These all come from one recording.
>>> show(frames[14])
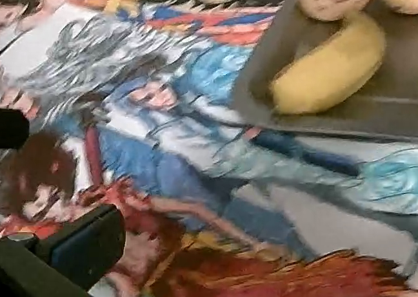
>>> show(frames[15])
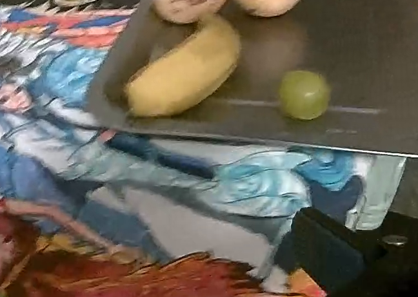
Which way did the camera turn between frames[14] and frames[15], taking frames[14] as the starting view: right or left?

right

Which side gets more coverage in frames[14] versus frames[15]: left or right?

left

